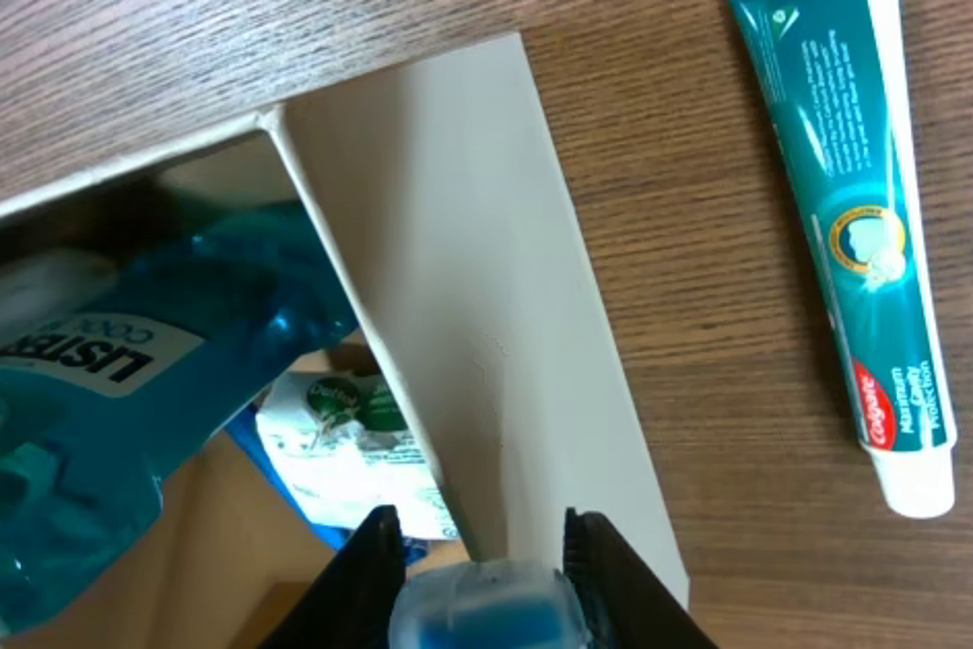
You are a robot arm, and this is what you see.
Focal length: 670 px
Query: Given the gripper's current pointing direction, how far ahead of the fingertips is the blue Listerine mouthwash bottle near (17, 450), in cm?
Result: Depth-wise, along the approach, the blue Listerine mouthwash bottle near (17, 450) lies in front of the fingers by 1.4cm.
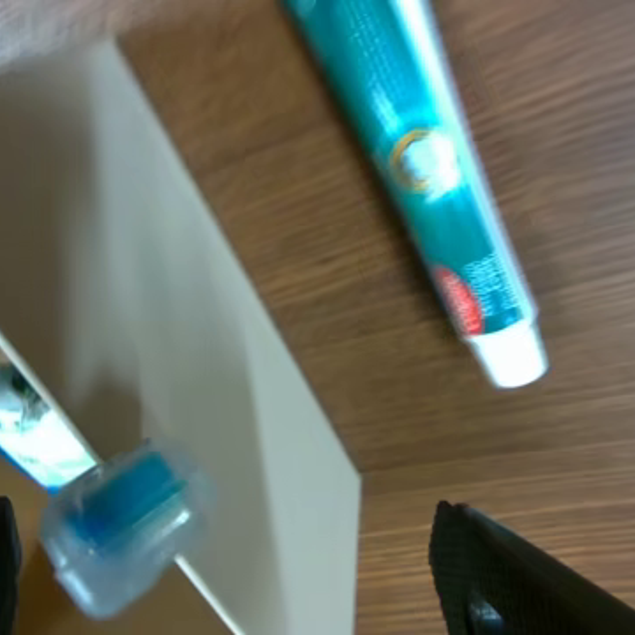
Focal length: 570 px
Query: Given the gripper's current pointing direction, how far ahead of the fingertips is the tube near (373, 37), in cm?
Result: Depth-wise, along the approach, the tube near (373, 37) lies in front of the fingers by 8.6cm.
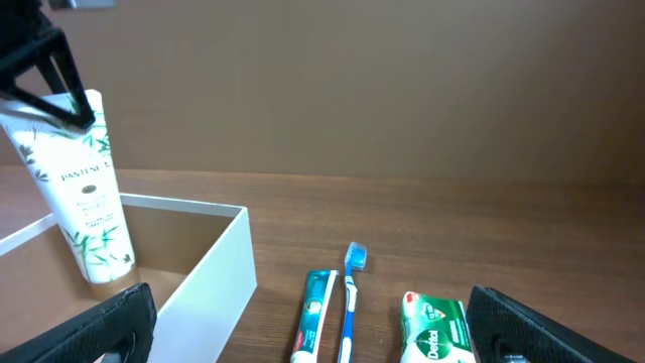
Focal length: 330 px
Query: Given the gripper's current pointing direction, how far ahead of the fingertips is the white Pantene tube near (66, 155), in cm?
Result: Depth-wise, along the approach, the white Pantene tube near (66, 155) lies in front of the fingers by 19.5cm.
